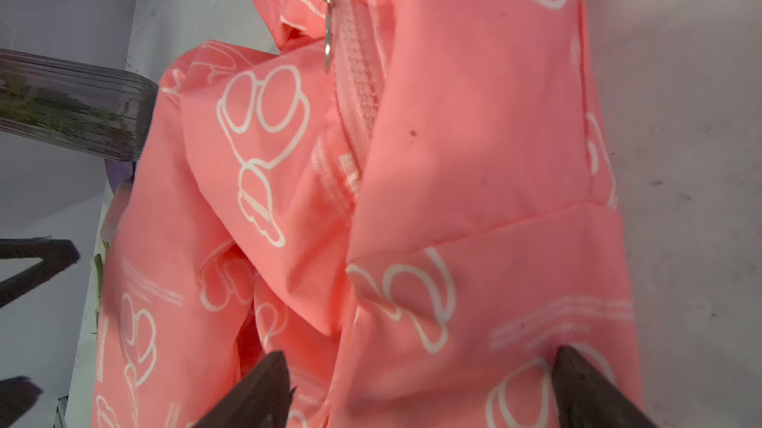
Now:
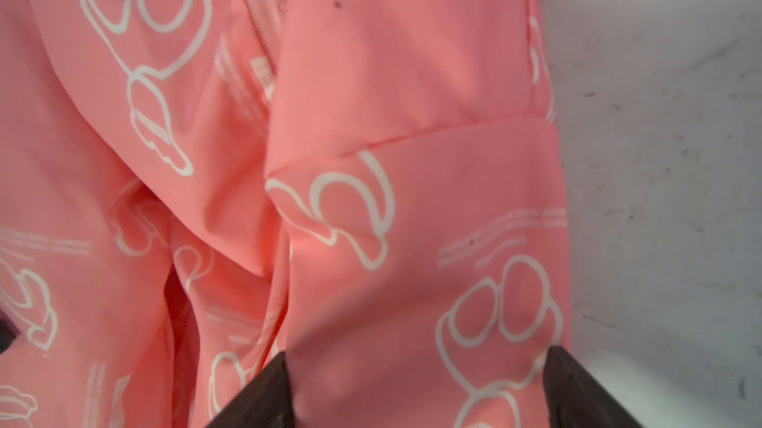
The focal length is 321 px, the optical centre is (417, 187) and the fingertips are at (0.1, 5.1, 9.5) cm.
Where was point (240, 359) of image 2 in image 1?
[307, 418]
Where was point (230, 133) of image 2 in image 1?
[317, 212]
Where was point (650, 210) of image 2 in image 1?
[735, 309]
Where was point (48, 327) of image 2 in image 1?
[147, 363]
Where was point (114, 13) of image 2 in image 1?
[239, 118]
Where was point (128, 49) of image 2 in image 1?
[245, 145]
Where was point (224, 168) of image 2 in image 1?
[309, 240]
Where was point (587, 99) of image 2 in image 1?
[654, 187]
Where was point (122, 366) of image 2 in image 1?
[192, 411]
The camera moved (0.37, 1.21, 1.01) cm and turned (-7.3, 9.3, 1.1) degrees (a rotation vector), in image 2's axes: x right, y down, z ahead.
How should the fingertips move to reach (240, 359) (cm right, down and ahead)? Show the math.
Same point in image 1: (307, 418)
Lens distortion: small
Without the rotation = (307, 418) rotated by (7.3, -9.3, -1.1) degrees = (261, 376)
Shift in x = 261 - 240 = 21 px
Pixels from centre = 261 - 417 = -156 px
Depth = (focal length * move right - pixels from centre * move ahead) / shift = (321 * 0.37 - (-156) * 1.01) / 21 = (118.77 - (-157.56)) / 21 = 276.33 / 21 = 13.2 cm
Right of the camera: about -7.3 cm
Down from the camera: about 6.6 cm
From the fingertips = (right, down, depth) - fingertips = (-7.3, 6.6, 13.2) - (0.1, 5.1, 9.5) = (-7.4, 1.5, 3.7) cm
Between the fingers? no
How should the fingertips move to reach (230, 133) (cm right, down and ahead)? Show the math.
Same point in image 1: (317, 212)
Lens distortion: small, but non-square pixels can throw off triangulation
Estimated depth: about 10.1 cm
Right of the camera = (x - centre x) * depth / focal length = (230 - 417) * 10.1 / 321 = -5.9 cm
Down from the camera = (y - centre y) * depth / focal length = (133 - 187) * 10.1 / 321 = -1.7 cm
From the fingertips = (right, down, depth) - fingertips = (-5.9, -1.7, 10.1) - (0.1, 5.1, 9.5) = (-6.0, -6.8, 0.6) cm
Between the fingers? no
